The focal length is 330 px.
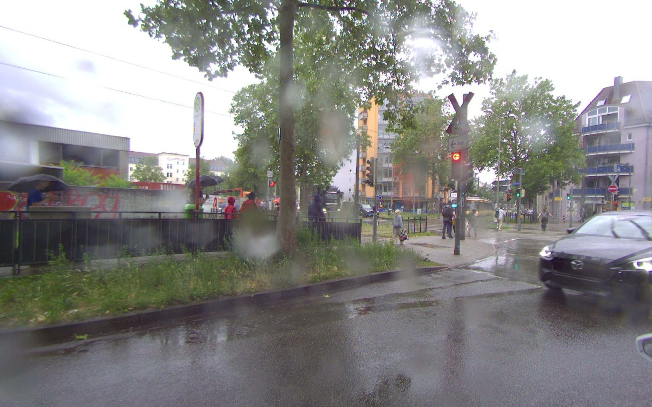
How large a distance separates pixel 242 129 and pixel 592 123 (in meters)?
46.7

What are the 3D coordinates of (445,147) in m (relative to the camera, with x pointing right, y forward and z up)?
(3.76, 10.73, 1.83)

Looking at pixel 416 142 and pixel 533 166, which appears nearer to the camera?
pixel 533 166

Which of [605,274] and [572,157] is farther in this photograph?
[572,157]

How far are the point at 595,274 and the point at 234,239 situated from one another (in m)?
6.33

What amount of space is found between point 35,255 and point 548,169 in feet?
124

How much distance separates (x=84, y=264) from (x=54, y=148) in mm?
21734

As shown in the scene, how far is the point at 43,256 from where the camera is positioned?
5.61 metres

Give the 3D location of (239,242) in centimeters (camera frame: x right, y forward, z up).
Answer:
(-169, 633, -66)

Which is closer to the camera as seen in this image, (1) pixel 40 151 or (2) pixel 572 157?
(1) pixel 40 151

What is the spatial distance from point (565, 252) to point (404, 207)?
6374cm

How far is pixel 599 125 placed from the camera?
146 ft

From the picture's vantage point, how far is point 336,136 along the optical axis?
32.7 m

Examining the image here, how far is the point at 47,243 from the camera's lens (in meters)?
5.67

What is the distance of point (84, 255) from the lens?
5.32 metres

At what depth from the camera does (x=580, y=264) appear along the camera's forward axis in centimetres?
576

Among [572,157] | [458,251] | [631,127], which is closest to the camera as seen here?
[458,251]

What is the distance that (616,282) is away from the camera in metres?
5.40

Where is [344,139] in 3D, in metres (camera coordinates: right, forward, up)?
(1.58, 33.03, 6.30)

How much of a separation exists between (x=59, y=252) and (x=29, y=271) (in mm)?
777

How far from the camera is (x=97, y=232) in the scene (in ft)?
20.1

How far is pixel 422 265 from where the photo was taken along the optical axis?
304 inches

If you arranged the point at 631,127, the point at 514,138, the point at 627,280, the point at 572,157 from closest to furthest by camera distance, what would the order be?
the point at 627,280 → the point at 572,157 → the point at 514,138 → the point at 631,127
